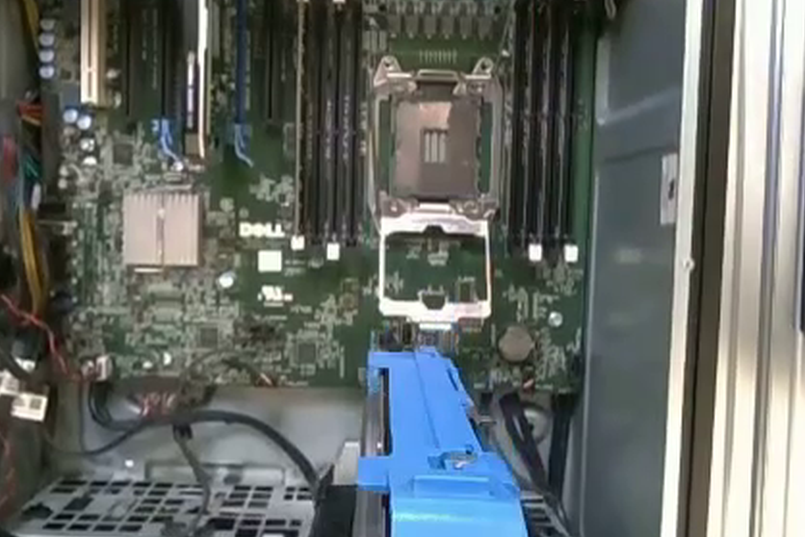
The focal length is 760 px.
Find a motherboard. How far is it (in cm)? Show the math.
Position in the image: (322, 141)
Edge pixels: (59, 116), (589, 124)
Apparent size = √((589 − 59)² + (124 − 116)²) = 530 px
True size ≈ 30.9 cm
Distance = focal length × true size / apparent size = 760 × 30.9 / 530 = 44.3 cm
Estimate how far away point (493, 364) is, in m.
0.455
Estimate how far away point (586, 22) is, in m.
0.436
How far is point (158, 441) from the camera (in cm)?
46.6
